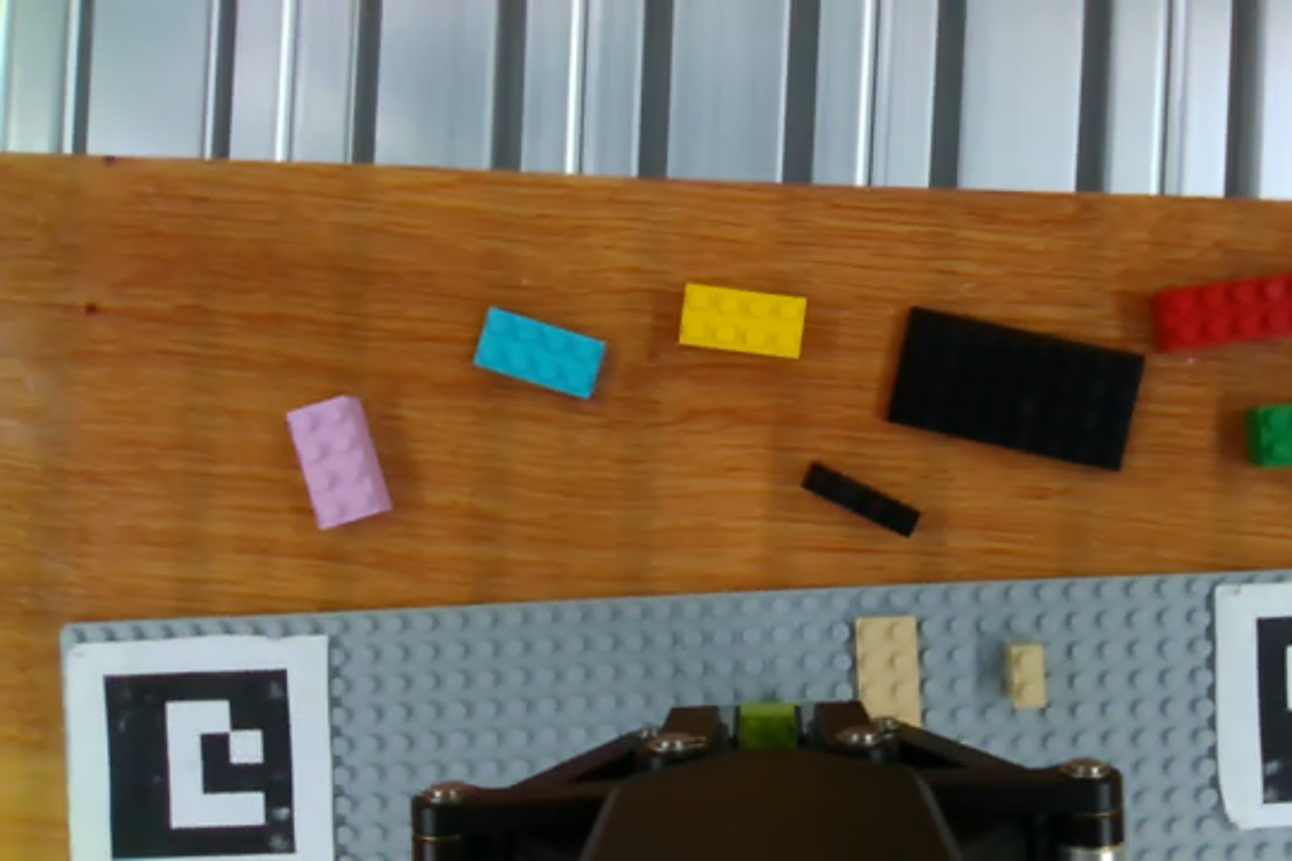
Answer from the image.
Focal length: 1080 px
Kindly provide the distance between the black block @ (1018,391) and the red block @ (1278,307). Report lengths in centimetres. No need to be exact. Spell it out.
seven centimetres
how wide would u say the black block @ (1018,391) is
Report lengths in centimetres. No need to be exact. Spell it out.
three centimetres
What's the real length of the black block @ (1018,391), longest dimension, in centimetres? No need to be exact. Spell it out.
six centimetres
